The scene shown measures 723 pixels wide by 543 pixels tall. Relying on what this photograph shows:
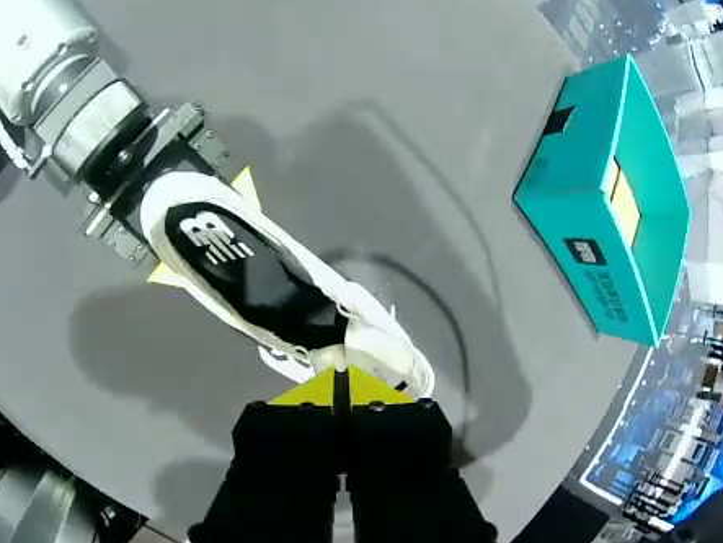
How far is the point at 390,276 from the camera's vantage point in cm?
36.7

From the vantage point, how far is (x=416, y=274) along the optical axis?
37.9 cm

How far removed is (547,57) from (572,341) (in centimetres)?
48.5

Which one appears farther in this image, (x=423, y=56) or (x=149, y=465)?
(x=423, y=56)

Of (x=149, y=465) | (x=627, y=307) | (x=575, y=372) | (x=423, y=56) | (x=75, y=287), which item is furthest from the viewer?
(x=575, y=372)

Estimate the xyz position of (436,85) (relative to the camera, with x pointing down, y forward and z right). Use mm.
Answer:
(-220, 364, 93)

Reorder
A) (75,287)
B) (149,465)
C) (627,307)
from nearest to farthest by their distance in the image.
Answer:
1. (75,287)
2. (149,465)
3. (627,307)

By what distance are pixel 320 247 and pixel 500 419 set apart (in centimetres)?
38.3

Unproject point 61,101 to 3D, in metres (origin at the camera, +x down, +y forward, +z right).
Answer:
(-0.106, 0.139, -0.194)

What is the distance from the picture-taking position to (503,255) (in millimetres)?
426

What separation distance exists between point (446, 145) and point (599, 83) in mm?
292

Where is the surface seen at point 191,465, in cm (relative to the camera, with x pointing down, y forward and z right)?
(22.1, 30.7, -18.3)

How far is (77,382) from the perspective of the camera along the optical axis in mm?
253

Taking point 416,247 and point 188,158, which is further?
point 416,247

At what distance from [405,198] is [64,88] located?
13.09 inches

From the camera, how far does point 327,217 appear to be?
334 millimetres

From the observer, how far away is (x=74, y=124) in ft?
0.424

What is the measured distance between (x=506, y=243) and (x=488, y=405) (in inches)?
9.09

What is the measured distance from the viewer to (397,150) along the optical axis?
0.354 meters

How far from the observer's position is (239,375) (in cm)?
31.9

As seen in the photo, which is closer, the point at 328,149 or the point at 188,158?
the point at 188,158

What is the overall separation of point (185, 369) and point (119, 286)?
0.335ft

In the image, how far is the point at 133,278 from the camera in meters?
0.270
